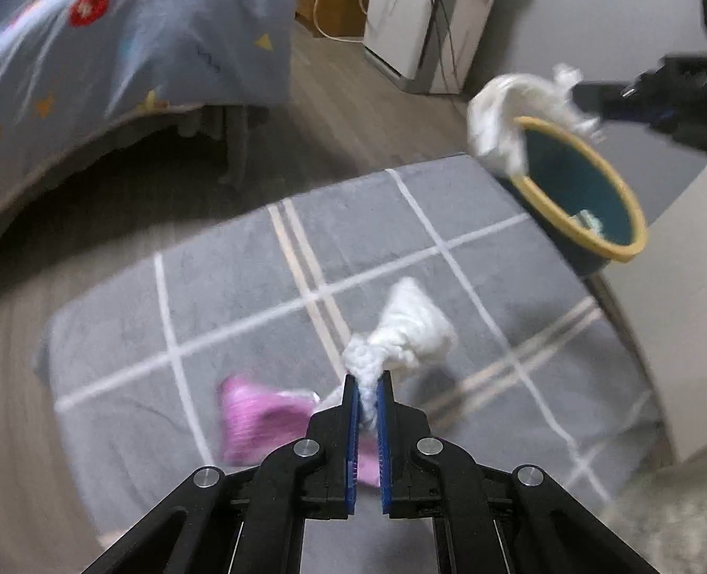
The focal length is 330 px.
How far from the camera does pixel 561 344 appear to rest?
25.3 centimetres

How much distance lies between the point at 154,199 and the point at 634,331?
3.631 feet

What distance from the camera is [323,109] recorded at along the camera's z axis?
31.33 inches

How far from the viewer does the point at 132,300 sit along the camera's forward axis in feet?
0.770

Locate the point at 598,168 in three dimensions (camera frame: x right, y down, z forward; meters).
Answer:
(0.398, -0.204, 0.394)

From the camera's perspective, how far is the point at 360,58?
103.4cm

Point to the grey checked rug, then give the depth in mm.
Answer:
[243, 294], 250 mm

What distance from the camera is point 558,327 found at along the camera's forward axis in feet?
0.855

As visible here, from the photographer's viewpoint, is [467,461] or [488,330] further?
[488,330]

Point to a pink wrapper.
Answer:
(259, 415)

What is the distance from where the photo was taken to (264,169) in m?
0.650

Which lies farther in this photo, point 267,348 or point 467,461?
point 267,348

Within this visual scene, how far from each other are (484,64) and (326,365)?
1127 mm

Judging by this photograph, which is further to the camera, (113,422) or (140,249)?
(140,249)

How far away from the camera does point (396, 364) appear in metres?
0.138

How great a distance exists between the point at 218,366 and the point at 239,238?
0.115 m

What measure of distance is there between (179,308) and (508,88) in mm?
271

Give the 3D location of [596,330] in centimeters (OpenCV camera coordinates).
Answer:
(24.6, 4.1, 26.0)

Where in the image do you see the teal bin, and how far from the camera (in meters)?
(580, 189), 0.438 meters

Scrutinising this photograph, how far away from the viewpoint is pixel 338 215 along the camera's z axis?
0.298 meters
